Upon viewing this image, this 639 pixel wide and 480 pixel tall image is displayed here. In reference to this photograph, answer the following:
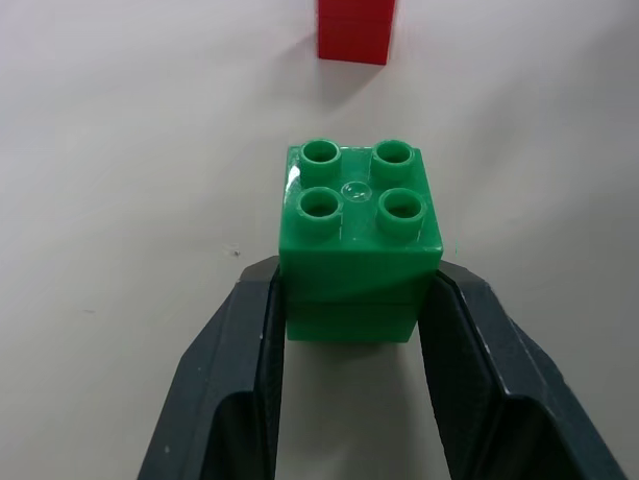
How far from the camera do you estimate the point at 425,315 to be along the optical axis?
92mm

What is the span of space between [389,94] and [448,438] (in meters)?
0.14

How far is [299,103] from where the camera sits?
0.18 meters

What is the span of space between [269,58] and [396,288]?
149mm

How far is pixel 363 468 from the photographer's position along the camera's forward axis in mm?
88

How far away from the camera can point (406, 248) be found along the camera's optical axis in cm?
8.0

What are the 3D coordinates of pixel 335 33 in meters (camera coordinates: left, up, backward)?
(-0.007, 0.089, -0.177)

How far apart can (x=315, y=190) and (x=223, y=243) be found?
55mm

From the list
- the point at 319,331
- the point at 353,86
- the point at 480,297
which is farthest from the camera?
the point at 353,86

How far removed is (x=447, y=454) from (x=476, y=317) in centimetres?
2.7

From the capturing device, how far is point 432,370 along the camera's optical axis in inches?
3.33

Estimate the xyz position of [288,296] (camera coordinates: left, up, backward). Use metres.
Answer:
(0.007, -0.013, -0.092)

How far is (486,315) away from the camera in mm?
70

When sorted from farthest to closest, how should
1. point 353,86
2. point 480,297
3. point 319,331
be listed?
1. point 353,86
2. point 319,331
3. point 480,297

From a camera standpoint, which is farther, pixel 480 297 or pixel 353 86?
pixel 353 86

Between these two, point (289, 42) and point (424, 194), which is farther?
point (289, 42)

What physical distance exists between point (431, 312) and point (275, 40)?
16.9cm

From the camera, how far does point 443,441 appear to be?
0.252 feet

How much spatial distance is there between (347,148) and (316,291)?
0.04 meters

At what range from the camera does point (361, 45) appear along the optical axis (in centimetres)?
17.9

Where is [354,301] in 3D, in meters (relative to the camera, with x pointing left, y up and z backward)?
(-0.008, -0.014, -0.092)

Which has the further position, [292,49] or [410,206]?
[292,49]

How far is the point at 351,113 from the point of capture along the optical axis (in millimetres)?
170
